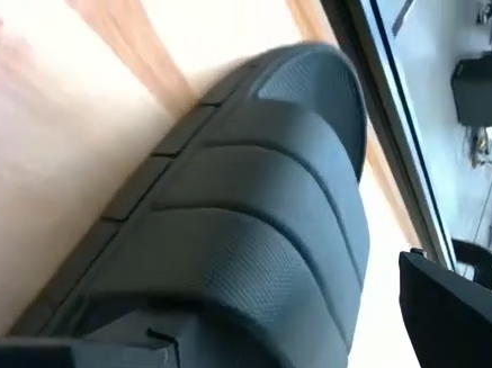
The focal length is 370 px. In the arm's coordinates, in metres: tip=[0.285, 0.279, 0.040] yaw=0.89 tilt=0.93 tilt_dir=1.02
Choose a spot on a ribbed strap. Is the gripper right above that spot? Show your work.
Ribbed strap: pixel (313, 259)
Spot straight below the gripper: (327, 269)
Error right in the image ≈ -0.009 m
Error up in the image ≈ 0.007 m
Image right, in the arm's axes = (cos(yaw), sin(yaw)) = (cos(0.89), sin(0.89)) = (0.629, 0.777)
Image up, in the arm's axes = (-sin(yaw), cos(yaw)) = (-0.777, 0.629)
Move = error right × image right + error up × image up = -0.009 × (0.629, 0.777) + 0.007 × (-0.777, 0.629) = (-0.011, -0.003) m
New position = tip + move = (0.285, 0.279) + (-0.011, -0.003) = (0.274, 0.276) m
Length of the move = √((-0.011)² + (-0.003)²) = 0.011 m
Lined up (within 0.02 m)? 0.011 < 0.02, so yes
